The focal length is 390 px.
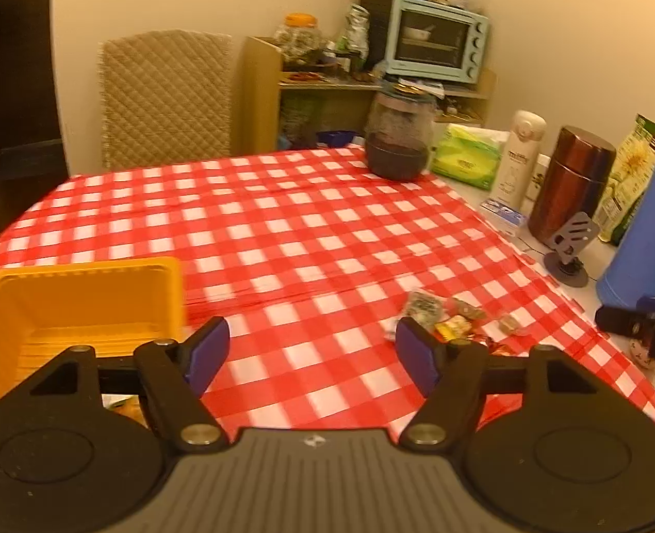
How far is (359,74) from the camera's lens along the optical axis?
121.7 cm

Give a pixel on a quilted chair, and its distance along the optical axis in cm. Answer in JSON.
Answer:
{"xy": [167, 95], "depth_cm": 104.2}

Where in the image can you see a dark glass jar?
(399, 136)

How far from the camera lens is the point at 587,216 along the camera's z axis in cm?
48.9

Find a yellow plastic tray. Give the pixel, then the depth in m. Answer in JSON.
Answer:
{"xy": [82, 296], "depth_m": 0.328}

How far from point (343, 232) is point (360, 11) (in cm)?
109.3

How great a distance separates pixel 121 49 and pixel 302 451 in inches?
48.46

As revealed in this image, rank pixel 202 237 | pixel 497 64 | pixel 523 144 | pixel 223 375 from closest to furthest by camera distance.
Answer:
pixel 223 375
pixel 202 237
pixel 523 144
pixel 497 64

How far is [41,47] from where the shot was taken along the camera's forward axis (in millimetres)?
1880

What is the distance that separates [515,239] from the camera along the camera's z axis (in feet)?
1.94

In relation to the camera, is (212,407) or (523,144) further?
(523,144)

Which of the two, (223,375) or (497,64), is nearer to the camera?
(223,375)

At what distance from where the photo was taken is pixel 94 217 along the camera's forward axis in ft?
1.62

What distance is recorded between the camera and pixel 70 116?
3.653ft

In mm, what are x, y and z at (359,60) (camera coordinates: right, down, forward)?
(120, -727, 1222)

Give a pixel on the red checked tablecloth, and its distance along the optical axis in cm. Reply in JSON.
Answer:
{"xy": [298, 234], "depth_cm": 52.4}

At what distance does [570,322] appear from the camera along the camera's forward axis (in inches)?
17.31

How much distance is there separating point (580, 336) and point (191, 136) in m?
1.18

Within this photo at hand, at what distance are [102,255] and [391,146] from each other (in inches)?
19.63

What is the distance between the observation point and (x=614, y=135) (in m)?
0.88

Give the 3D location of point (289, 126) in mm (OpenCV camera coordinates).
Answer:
(-151, -551, 1442)
